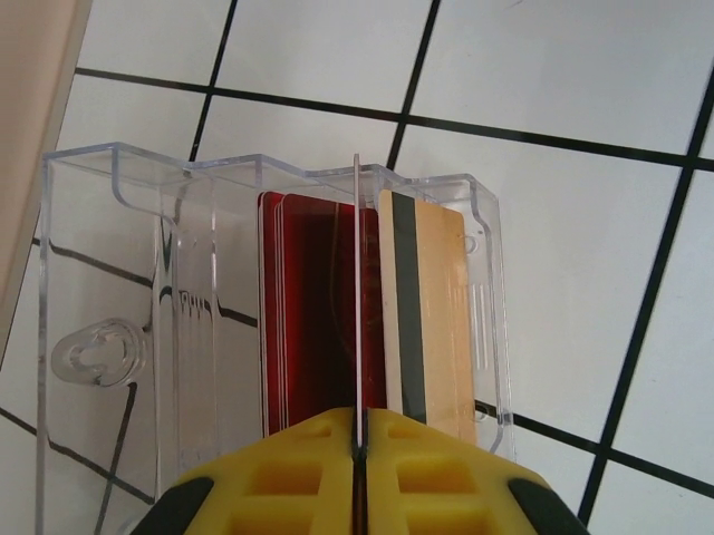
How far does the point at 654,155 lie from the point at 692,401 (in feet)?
0.27

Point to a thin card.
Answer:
(357,280)

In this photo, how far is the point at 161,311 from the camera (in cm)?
21.4

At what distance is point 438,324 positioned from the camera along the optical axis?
12.9 cm

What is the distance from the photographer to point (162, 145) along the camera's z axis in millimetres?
221

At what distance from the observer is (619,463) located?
0.14 meters

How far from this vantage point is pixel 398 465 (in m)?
0.07

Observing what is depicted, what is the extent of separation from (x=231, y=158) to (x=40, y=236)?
0.445 feet

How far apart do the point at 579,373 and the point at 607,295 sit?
28mm

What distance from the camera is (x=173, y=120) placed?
0.22 meters

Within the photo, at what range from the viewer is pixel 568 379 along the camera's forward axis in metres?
0.15

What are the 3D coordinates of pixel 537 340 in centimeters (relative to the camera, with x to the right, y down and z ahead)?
(6.4, 2.5, 15.5)

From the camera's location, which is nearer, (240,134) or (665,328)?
(665,328)

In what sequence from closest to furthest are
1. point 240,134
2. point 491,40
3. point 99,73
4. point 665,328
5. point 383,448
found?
point 383,448, point 665,328, point 491,40, point 240,134, point 99,73

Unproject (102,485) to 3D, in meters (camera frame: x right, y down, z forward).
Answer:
(-0.128, 0.109, 0.221)

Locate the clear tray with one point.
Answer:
(112, 280)

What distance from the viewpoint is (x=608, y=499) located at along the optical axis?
144mm

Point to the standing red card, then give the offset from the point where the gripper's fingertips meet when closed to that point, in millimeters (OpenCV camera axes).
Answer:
[318, 312], offset (-11, -23, 20)

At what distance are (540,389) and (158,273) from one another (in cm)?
17.8

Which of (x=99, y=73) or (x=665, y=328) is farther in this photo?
(x=99, y=73)
